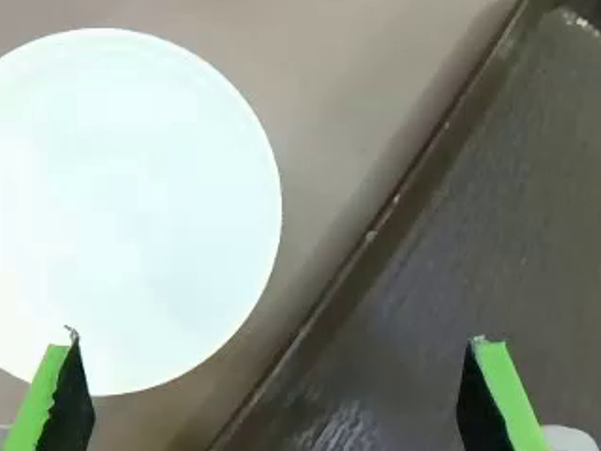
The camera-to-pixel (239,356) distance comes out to 25 cm.
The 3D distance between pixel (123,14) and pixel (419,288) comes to 16 cm.
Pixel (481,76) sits 25 cm from the camera.
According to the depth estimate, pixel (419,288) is 26 cm from the camera.
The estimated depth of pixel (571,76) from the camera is 28 cm.
